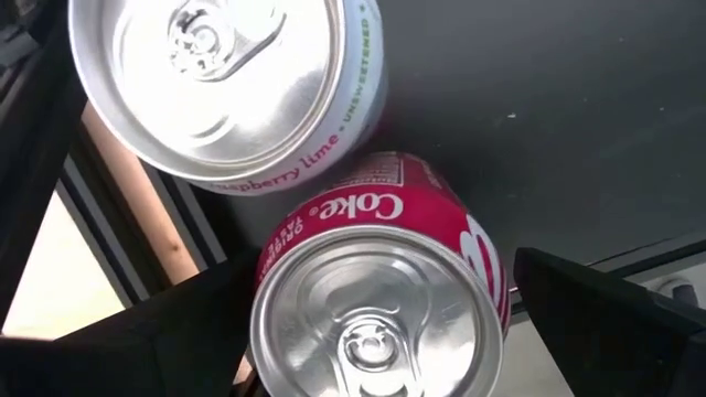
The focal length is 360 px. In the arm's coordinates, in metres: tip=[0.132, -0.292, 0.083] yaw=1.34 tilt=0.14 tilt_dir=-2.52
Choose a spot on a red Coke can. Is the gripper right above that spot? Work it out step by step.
Red Coke can: at (381, 298)
Going straight down, the gripper lands at: (389, 264)
Offset right in the image ~ -0.002 m
Offset up in the image ~ 0.007 m, after correcting for the viewing angle (in raw pixels, the point is below the landing spot)
Image right, in the arm's axes = (cos(yaw), sin(yaw)) = (cos(1.34), sin(1.34)) = (0.229, 0.973)
Image up, in the arm's axes = (-sin(yaw), cos(yaw)) = (-0.973, 0.229)
Move = offset right * image right + offset up * image up = -0.002 * (0.229, 0.973) + 0.007 * (-0.973, 0.229) = (-0.007, 0.000) m
New position = tip + move = (0.132, -0.292) + (-0.007, 0.000) = (0.125, -0.292) m
Distance to move = sqrt((-0.007)**2 + 0.000**2) = 0.007 m
Lined up (within 0.02 m)? 0.007 < 0.02, so yes
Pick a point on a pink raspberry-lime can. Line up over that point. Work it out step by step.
Pink raspberry-lime can: at (227, 82)
Going straight down, the gripper lands at: (389, 264)
Offset right in the image ~ -0.032 m
Offset up in the image ~ 0.052 m
Image right, in the arm's axes = (cos(yaw), sin(yaw)) = (cos(1.34), sin(1.34)) = (0.229, 0.973)
Image up, in the arm's axes = (-sin(yaw), cos(yaw)) = (-0.973, 0.229)
Move = offset right * image right + offset up * image up = -0.032 * (0.229, 0.973) + 0.052 * (-0.973, 0.229) = (-0.058, -0.019) m
New position = tip + move = (0.132, -0.292) + (-0.058, -0.019) = (0.074, -0.311) m
Distance to move = sqrt((-0.058)**2 + (-0.019)**2) = 0.061 m
Lined up to begin with (within 0.02 m)? 0.061 >= 0.02, so no
